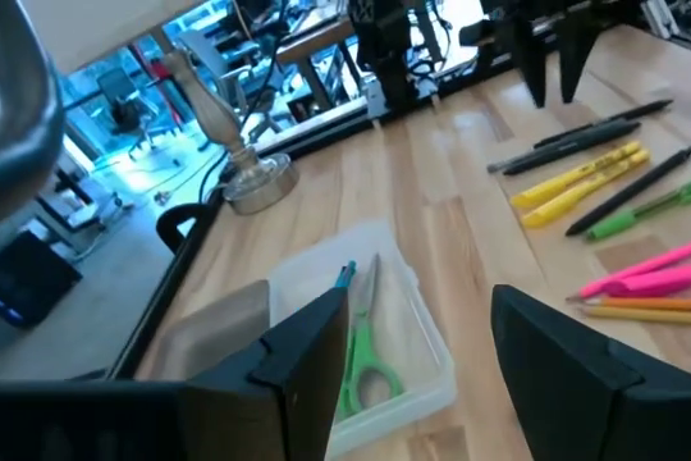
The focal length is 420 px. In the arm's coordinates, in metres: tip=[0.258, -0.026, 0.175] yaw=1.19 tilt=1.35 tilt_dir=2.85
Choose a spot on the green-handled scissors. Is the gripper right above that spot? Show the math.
Green-handled scissors: at (360, 352)
Spot straight below the gripper: below the image
Offset right in the image ≈ -0.098 m
Offset up in the image ≈ 0.144 m
Image right, in the arm's axes = (cos(yaw), sin(yaw)) = (cos(1.19), sin(1.19)) = (0.372, 0.928)
Image up, in the arm's axes = (-sin(yaw), cos(yaw)) = (-0.928, 0.372)
Move = offset right × image right + offset up × image up = -0.098 × (0.372, 0.928) + 0.144 × (-0.928, 0.372) = (-0.170, -0.037) m
Goal = tip + move = (0.258, -0.026) + (-0.170, -0.037) = (0.088, -0.063) m
Distance to move = √((-0.170)² + (-0.037)²) = 0.174 m
Lined up (within 0.02 m)? 0.174 ≥ 0.02, so no
